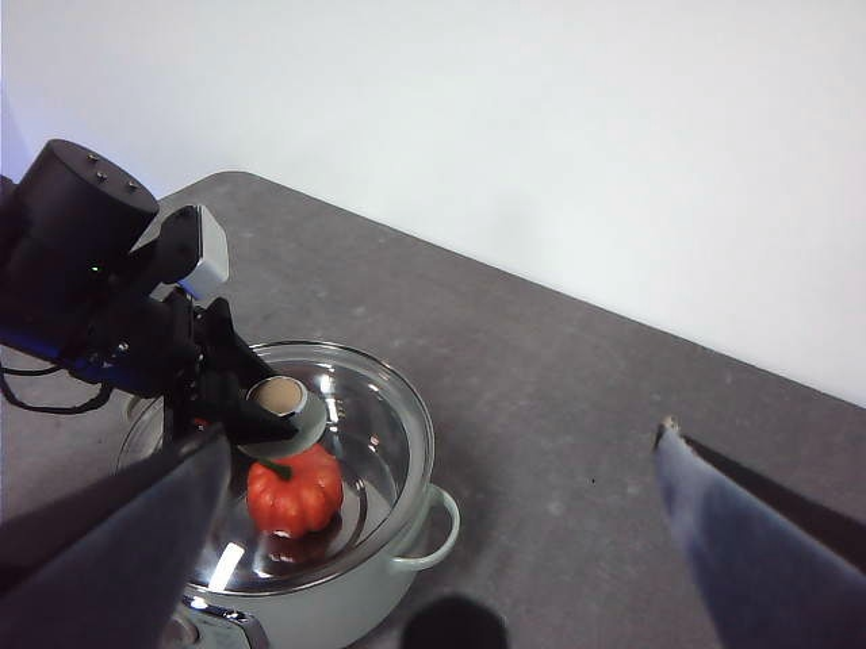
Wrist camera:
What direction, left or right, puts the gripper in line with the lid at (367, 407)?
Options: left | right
left
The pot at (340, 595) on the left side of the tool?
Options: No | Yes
Yes
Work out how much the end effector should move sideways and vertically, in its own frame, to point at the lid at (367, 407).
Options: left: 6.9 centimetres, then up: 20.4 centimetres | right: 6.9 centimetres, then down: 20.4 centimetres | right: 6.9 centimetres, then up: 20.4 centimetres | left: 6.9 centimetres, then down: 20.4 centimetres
left: 6.9 centimetres, then down: 20.4 centimetres
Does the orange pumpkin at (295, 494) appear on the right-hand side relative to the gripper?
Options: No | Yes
No
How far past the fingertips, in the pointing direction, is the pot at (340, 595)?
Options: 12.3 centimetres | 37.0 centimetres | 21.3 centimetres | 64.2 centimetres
21.3 centimetres
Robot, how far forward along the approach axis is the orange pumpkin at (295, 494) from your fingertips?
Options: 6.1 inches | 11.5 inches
11.5 inches
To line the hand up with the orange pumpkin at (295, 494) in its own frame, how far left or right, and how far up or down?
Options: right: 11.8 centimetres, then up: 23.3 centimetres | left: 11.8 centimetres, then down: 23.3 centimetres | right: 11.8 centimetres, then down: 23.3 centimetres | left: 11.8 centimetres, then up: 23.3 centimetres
left: 11.8 centimetres, then down: 23.3 centimetres
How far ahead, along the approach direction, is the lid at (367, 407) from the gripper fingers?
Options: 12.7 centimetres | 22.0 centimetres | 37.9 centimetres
37.9 centimetres
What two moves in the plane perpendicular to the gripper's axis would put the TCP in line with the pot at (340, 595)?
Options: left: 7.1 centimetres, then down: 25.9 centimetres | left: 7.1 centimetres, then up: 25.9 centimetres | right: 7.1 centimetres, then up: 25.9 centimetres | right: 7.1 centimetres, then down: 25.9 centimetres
left: 7.1 centimetres, then down: 25.9 centimetres
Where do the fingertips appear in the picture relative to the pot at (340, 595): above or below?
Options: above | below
above
